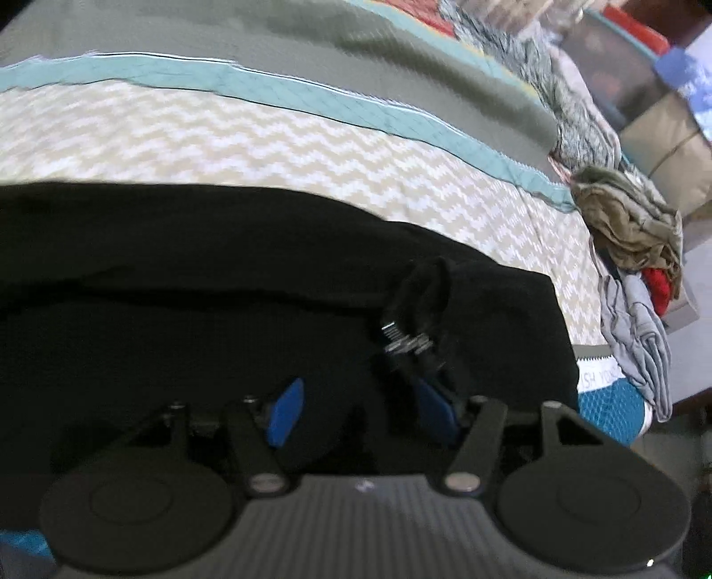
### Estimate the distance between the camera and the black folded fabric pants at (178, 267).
17.0 cm.

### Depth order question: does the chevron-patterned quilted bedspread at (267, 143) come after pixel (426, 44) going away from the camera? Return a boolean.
False

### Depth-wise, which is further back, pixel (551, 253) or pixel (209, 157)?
Pixel (551, 253).

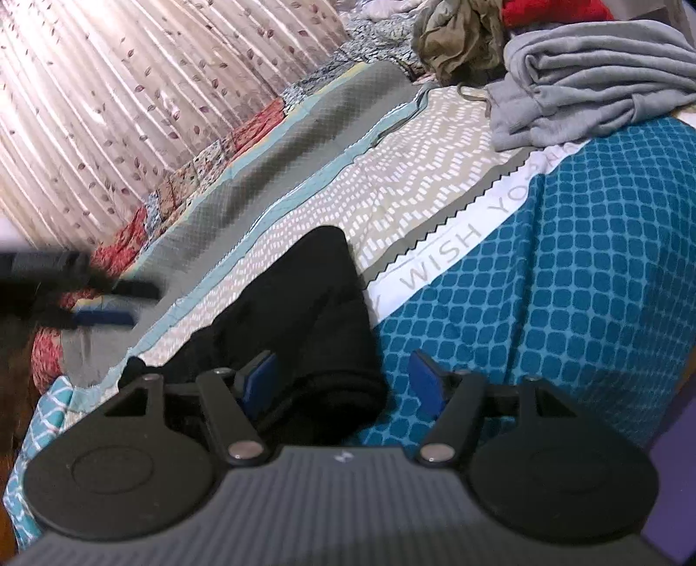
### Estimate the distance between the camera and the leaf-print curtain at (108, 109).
105.4 cm.

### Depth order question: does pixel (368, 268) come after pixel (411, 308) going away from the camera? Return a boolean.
True

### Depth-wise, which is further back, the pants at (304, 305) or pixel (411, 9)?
Pixel (411, 9).

